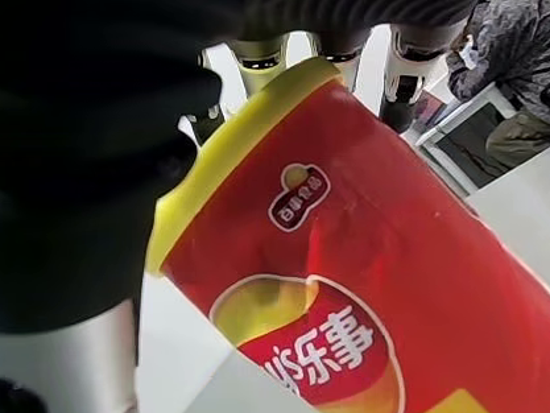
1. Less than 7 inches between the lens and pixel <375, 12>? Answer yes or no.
yes
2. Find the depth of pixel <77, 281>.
The depth is 67 millimeters.
